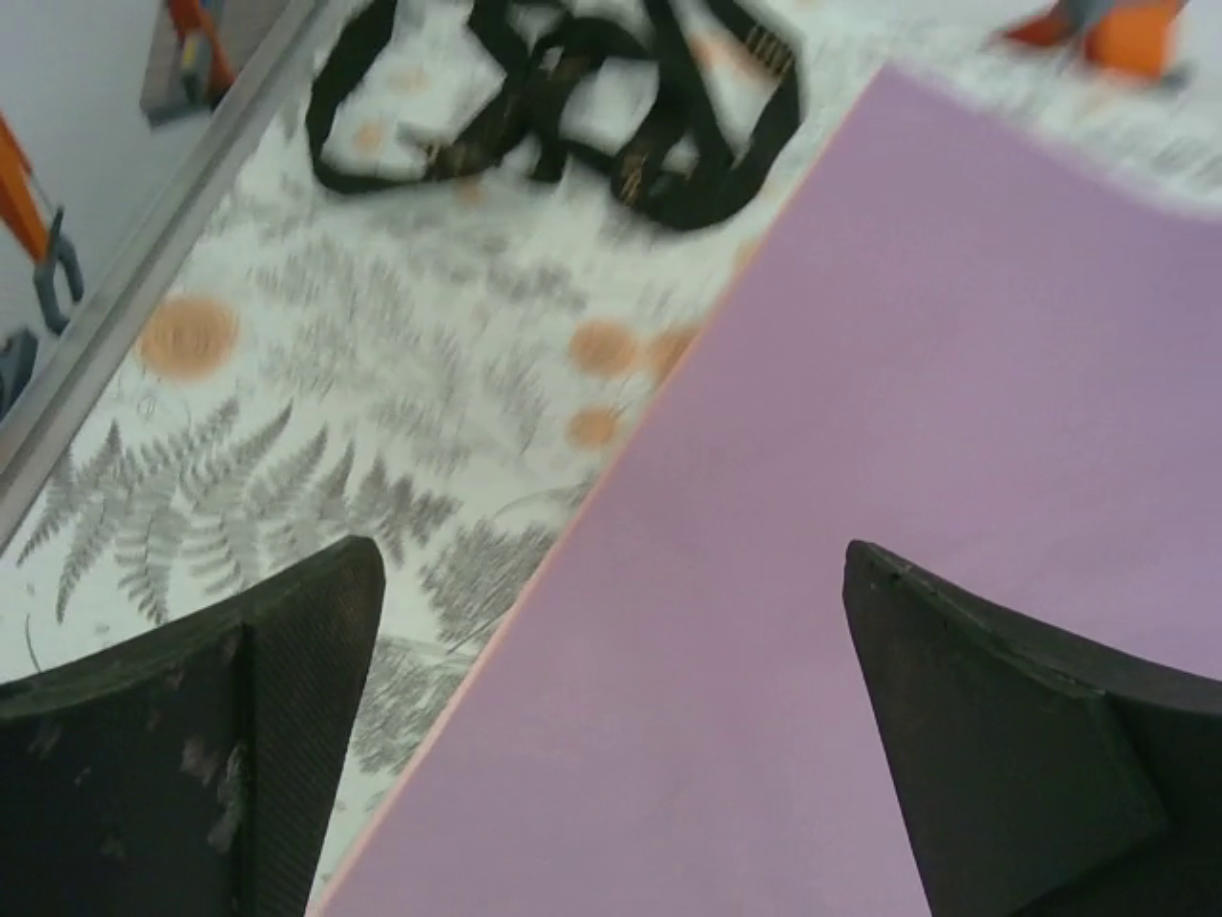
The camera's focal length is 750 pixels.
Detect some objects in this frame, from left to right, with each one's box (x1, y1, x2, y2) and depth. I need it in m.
1. black strap: [306, 0, 802, 231]; 0.368 m
2. pink cloth: [325, 73, 1222, 917]; 0.352 m
3. orange plastic object: [1085, 0, 1182, 80]; 0.435 m

